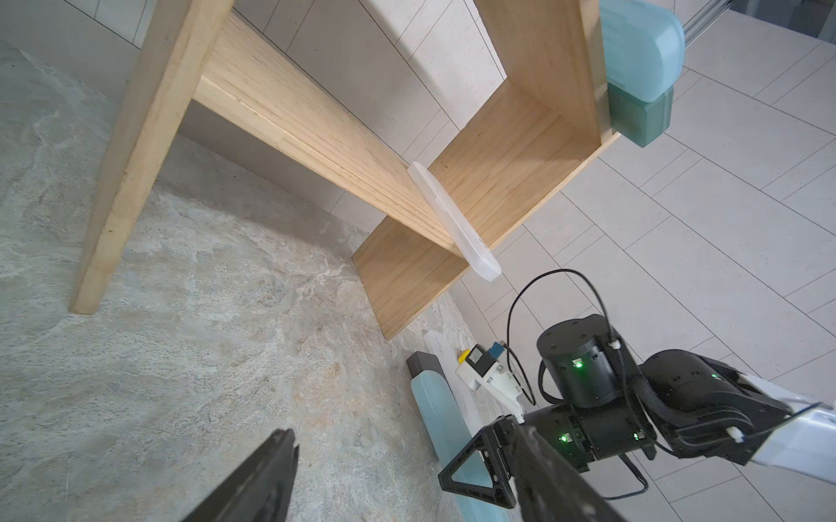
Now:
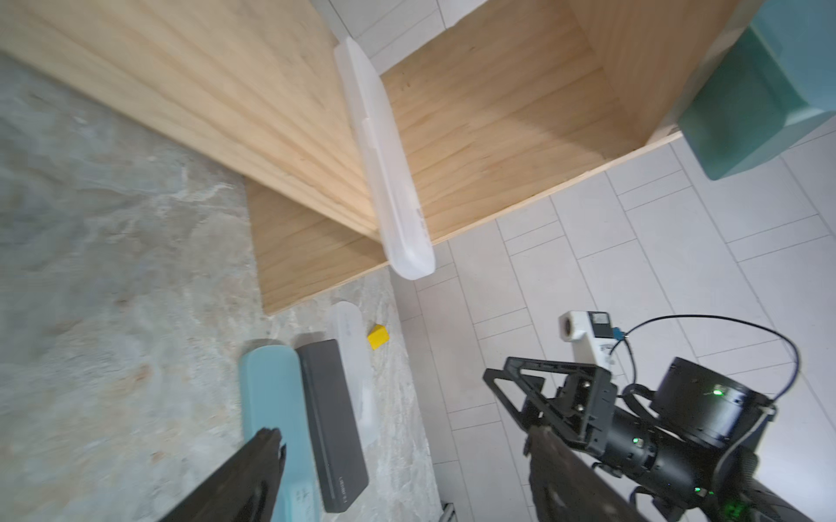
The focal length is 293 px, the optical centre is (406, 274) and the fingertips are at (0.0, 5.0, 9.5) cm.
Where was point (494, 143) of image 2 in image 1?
[509, 178]
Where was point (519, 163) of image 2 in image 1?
[529, 183]
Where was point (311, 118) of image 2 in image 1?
[408, 195]
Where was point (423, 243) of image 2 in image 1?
[488, 253]
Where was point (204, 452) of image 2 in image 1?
[377, 417]
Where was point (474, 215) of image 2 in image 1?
[510, 222]
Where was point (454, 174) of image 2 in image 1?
[490, 204]
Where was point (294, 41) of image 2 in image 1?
[391, 166]
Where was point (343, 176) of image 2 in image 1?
[429, 217]
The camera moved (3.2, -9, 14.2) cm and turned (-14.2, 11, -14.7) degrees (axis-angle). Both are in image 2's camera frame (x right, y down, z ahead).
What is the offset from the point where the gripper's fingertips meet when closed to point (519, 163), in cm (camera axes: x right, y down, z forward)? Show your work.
In image 1: (529, 183)
Lens distortion: small, but non-square pixels can throw off triangulation
Depth ~ 26.0 cm
Right of the camera ~ 10.0 cm
Down from the camera ~ -9.2 cm
Offset = (right, down, depth) - fingertips = (10.0, -9.2, 26.0) - (0.0, 5.0, 9.5) = (10.0, -14.2, 16.5) cm
If I closed now, would that point be between the fingertips? no
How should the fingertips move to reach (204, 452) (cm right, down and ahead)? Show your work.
In image 1: (377, 417)
Lens distortion: small
Without the rotation = (377, 417) rotated by (14.2, -11, 14.7) degrees = (298, 322)
Parallax in y = 322 - 452 = -130 px
Pixels from centre = 322 - 274 = 48 px
Depth = (focal length * move down - pixels from centre * move ahead) / parallax = (293 * (-9) - 48 * 14.2) / (-130) = (-2637 - 681.6) / (-130) = -3318.6 / (-130) = 25.5 cm
Right of the camera ~ -17.6 cm
Down from the camera ~ 14.5 cm
Offset = (right, down, depth) - fingertips = (-17.6, 14.5, 25.5) - (0.0, 5.0, 9.5) = (-17.6, 9.5, 16.0) cm
If I closed now, would that point be between the fingertips? no
